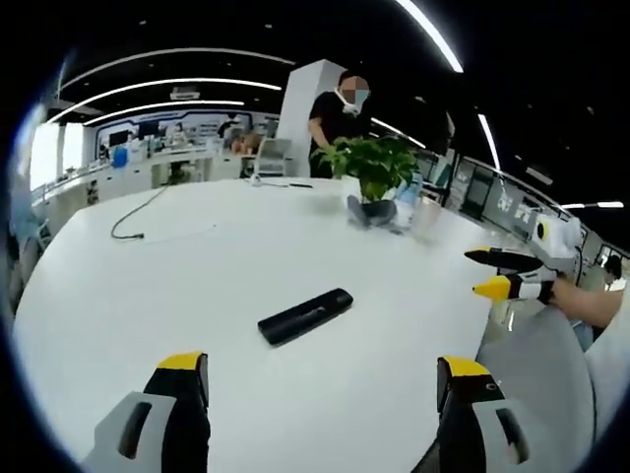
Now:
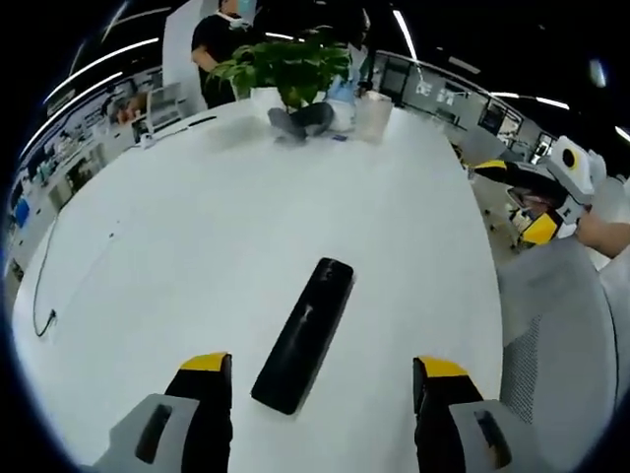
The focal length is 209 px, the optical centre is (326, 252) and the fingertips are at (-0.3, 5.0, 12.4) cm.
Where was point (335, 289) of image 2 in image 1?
[337, 303]
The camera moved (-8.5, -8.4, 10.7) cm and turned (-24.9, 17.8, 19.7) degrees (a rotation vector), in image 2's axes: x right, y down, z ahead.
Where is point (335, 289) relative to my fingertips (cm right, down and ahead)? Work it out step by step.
Match in image 1: (337, 303)
Lens distortion: small
Corrected for the turn = (337, 303) rotated by (24.9, -17.8, -19.7) degrees = (272, 217)
Shift in y = 217 - 289 = -72 px
Pixels from centre = 217 - 252 = -35 px
Depth = (focal length * move down - pixels from centre * move ahead) / shift = (209 * (-8.4) - (-35) * 10.7) / (-72) = (-1755.6 - (-374.5)) / (-72) = -1381.1 / (-72) = 19.2 cm
Right of the camera = (x - centre x) * depth / focal length = (335 - 326) * 19.2 / 209 = 0.8 cm
Down from the camera = (y - centre y) * depth / focal length = (289 - 252) * 19.2 / 209 = 3.4 cm
From the fingertips = (right, down, depth) - fingertips = (0.8, 3.4, 19.2) - (-0.3, 5.0, 12.4) = (1.1, -1.6, 6.8) cm
Is that point where the fingertips would close? no
